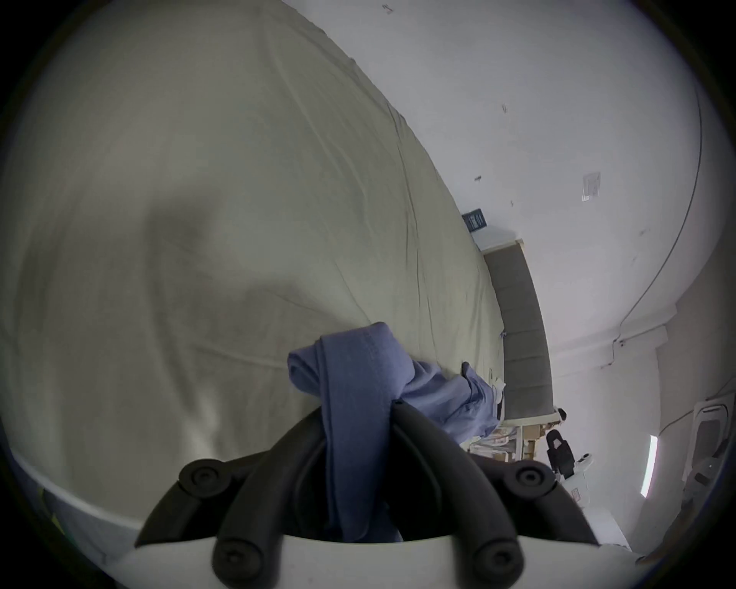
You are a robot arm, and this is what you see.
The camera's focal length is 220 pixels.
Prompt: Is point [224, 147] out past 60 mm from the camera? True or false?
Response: true

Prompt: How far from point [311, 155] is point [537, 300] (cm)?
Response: The real-world distance between point [537, 300] and point [311, 155] is approximately 146.0 cm.

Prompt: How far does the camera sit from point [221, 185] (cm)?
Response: Point [221, 185] sits 14.5 cm from the camera.

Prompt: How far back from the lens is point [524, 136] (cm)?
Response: Along the camera's viewing axis, point [524, 136] is 71.2 cm out.

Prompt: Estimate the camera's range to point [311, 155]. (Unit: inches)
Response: The camera sees point [311, 155] at a depth of 10.0 in.

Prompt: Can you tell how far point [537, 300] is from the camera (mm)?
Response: Point [537, 300] has a depth from the camera of 1117 mm.

